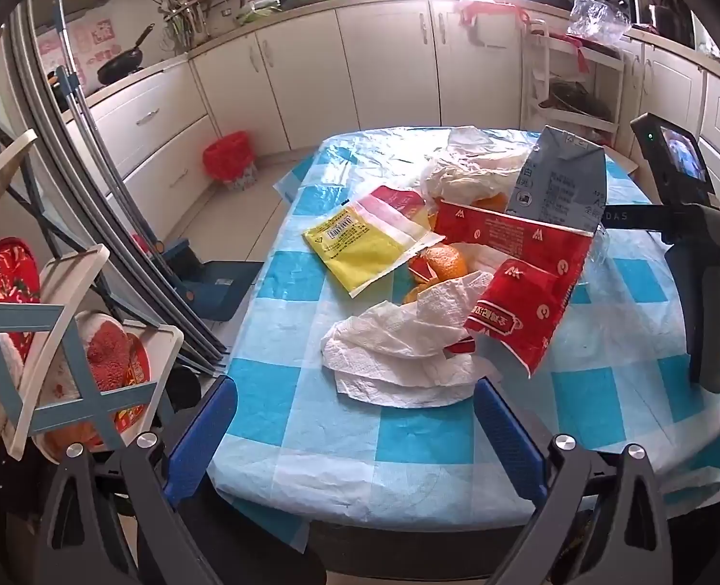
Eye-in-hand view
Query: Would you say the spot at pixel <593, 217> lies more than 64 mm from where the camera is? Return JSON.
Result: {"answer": true}
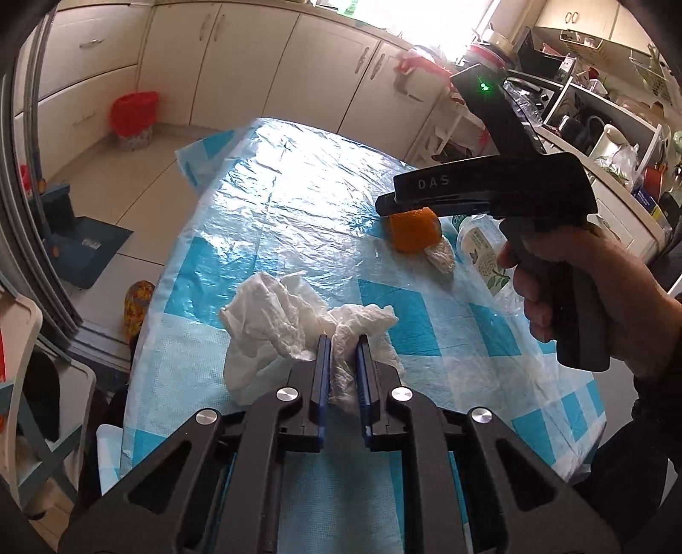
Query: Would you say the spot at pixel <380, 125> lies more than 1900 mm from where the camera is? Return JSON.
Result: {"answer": false}
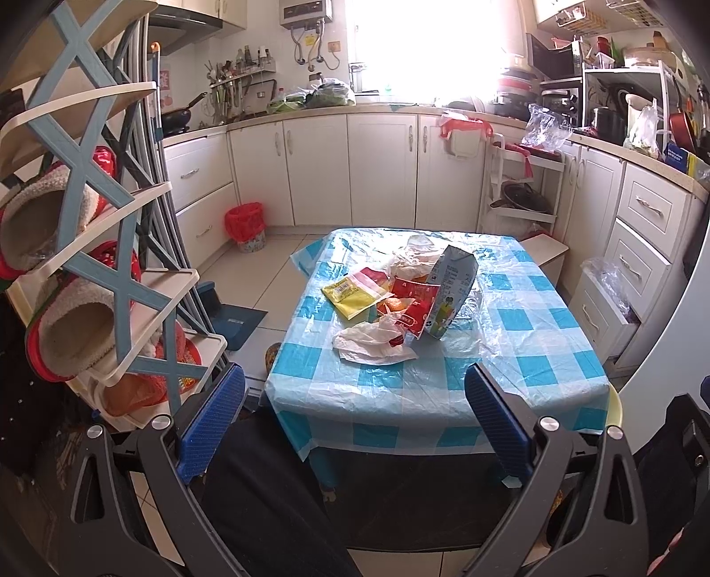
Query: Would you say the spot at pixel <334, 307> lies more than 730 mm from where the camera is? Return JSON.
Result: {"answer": false}
